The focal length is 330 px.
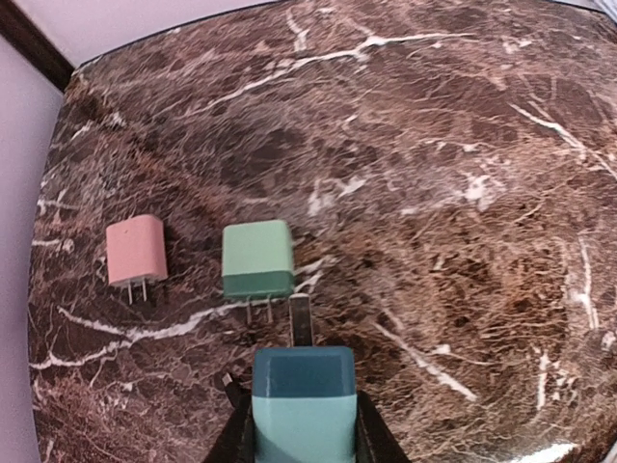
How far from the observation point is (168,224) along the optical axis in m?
0.235

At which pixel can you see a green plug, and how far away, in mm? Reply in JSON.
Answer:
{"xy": [257, 258], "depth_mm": 191}

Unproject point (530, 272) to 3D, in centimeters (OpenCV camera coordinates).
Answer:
(15.9, 2.7, 18.9)

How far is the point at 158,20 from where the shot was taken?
313mm

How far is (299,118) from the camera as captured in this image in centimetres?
24.5

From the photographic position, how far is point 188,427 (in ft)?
0.629

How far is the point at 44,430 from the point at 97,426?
0.252ft

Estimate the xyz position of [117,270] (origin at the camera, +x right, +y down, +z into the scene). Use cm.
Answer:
(-12.5, 2.6, 20.2)

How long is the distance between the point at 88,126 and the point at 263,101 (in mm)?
192

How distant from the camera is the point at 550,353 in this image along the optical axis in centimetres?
17.1

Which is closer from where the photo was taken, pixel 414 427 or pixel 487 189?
pixel 414 427

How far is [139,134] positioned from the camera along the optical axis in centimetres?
26.6

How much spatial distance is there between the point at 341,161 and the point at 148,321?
18.0cm

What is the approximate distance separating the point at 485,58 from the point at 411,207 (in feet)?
0.572

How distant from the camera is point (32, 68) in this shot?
0.292 meters

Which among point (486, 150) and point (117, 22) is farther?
point (117, 22)

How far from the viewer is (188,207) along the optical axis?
0.777 feet

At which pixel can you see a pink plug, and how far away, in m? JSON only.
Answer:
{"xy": [136, 249], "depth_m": 0.204}

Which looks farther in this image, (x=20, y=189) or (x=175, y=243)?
(x=20, y=189)
